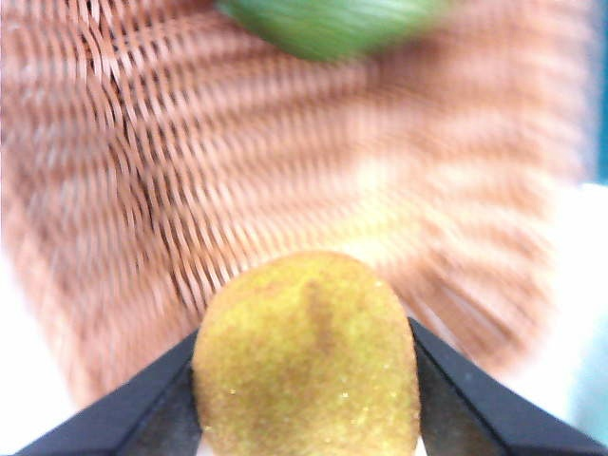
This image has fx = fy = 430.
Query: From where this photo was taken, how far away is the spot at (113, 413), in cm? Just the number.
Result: 7.8
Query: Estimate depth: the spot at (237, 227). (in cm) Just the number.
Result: 20.5
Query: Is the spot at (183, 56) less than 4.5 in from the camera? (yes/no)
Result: no
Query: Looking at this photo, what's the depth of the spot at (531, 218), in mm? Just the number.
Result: 160
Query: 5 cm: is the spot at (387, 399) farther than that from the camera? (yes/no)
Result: yes
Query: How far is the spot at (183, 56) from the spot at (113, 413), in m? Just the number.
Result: 0.151
